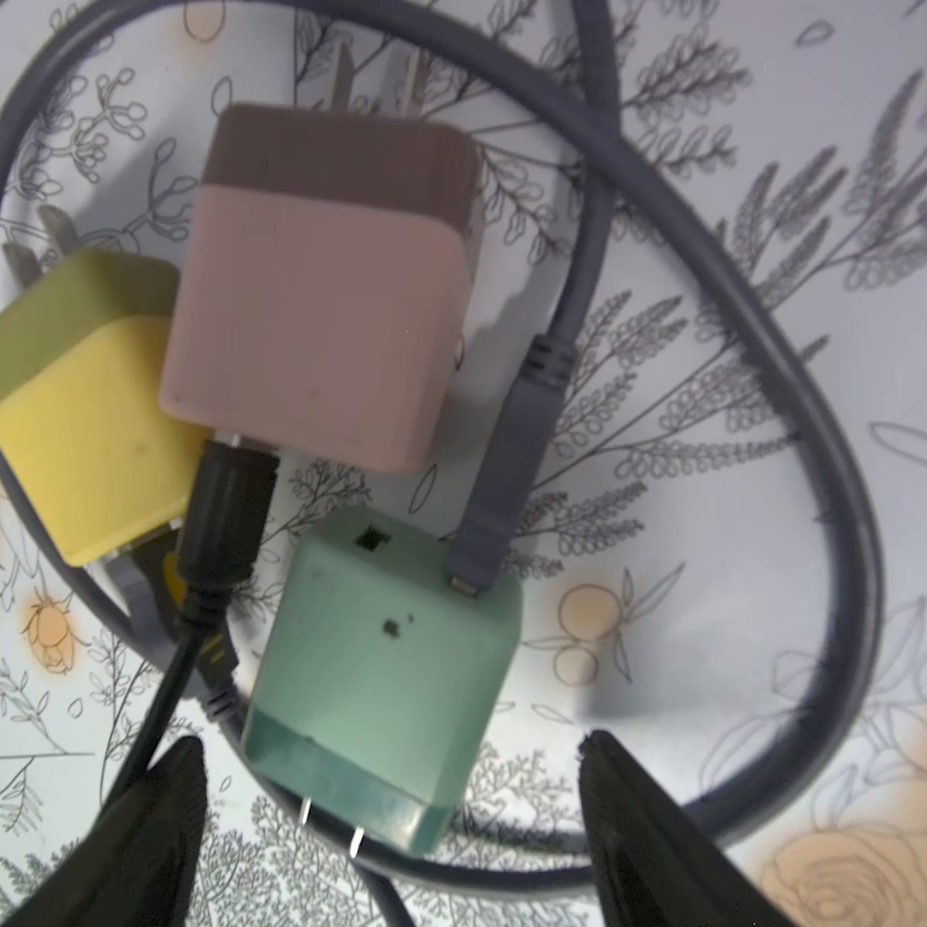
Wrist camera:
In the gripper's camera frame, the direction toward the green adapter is up.
